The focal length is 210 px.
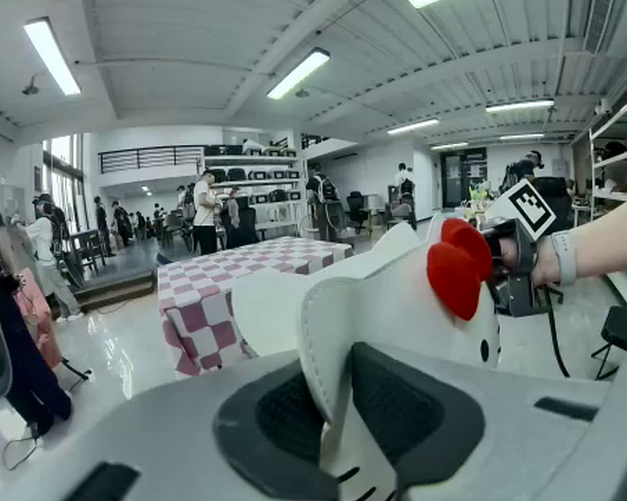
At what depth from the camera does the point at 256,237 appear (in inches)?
118.67

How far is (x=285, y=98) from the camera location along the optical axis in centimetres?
327.8

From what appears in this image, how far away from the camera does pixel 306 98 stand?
10.935ft

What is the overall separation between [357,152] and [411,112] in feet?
6.03

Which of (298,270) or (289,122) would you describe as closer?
(298,270)

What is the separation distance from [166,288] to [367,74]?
3.56 m

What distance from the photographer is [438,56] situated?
1.80 m

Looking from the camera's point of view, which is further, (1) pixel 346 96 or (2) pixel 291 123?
(2) pixel 291 123

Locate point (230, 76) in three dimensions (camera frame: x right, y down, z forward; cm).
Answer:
(-123.5, -241.0, 234.4)

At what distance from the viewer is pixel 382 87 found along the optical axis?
2796 mm

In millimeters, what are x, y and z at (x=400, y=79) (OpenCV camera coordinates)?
(1290, -2664, 2484)

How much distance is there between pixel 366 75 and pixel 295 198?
2.55m

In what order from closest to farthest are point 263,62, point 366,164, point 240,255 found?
point 240,255
point 263,62
point 366,164

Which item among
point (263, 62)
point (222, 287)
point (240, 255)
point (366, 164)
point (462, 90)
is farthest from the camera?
point (366, 164)

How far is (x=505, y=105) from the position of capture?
7.796 feet

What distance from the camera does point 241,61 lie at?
2.04 metres

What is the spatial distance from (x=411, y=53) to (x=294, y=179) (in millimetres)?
2928

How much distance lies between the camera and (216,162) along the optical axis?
3.21 meters

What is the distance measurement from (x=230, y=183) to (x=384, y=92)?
119.16 inches

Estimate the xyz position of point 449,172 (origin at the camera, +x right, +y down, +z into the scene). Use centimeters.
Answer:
(375.3, -219.0, 487.6)

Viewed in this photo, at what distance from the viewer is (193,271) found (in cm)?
91.5

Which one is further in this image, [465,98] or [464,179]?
[464,179]

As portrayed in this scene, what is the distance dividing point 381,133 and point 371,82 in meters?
2.29
